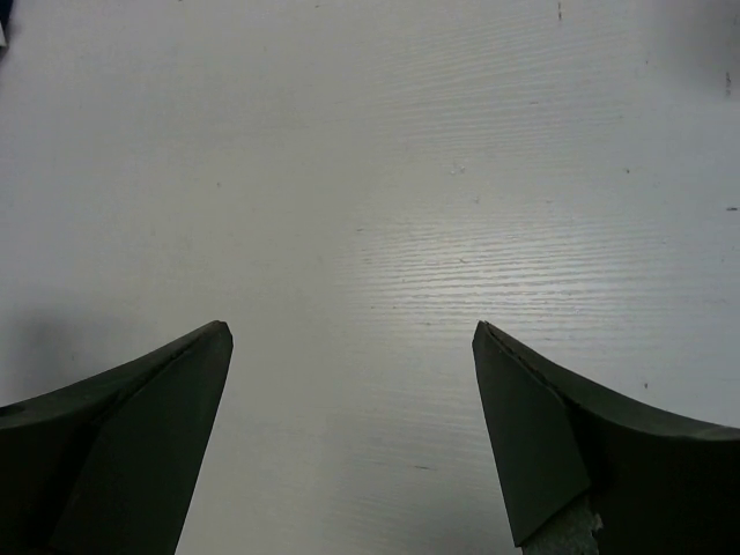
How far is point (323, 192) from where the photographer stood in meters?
0.31

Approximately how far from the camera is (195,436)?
0.12m

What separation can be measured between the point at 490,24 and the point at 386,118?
89 mm

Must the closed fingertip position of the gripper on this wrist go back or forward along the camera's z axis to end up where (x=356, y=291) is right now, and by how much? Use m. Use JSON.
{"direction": "forward", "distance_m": 0.138}

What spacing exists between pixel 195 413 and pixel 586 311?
198mm

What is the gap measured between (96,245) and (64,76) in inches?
8.16

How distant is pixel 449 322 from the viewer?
26.1 centimetres

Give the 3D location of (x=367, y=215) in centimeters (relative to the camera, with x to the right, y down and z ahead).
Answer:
(-0.2, -4.5, 29.6)

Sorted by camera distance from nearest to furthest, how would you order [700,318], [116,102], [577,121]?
[700,318] → [577,121] → [116,102]

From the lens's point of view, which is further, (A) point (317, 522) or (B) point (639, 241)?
(A) point (317, 522)

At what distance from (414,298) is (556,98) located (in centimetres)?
14.5

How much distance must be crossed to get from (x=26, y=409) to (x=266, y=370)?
226mm

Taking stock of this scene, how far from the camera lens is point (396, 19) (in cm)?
32.0

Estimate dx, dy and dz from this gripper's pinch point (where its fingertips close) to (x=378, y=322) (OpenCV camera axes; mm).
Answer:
(11, 6, 128)

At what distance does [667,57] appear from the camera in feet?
0.81

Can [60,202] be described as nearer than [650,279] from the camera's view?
No

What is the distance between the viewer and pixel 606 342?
230 millimetres

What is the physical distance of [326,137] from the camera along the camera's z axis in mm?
320

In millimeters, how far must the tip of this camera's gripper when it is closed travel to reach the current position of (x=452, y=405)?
125

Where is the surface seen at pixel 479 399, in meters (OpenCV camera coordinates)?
(0.059, 0.063, 0.247)

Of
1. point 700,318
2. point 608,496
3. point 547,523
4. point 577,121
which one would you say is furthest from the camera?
point 577,121

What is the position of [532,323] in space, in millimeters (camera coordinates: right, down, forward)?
(88, 21, 245)

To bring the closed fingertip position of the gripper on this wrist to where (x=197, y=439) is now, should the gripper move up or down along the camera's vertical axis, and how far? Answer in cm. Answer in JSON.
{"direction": "down", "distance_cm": 2.6}

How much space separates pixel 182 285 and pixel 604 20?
1.085 ft

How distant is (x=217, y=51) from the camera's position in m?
0.38

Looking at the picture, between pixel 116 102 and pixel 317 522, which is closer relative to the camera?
pixel 317 522

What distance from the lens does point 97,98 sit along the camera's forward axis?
0.43 m
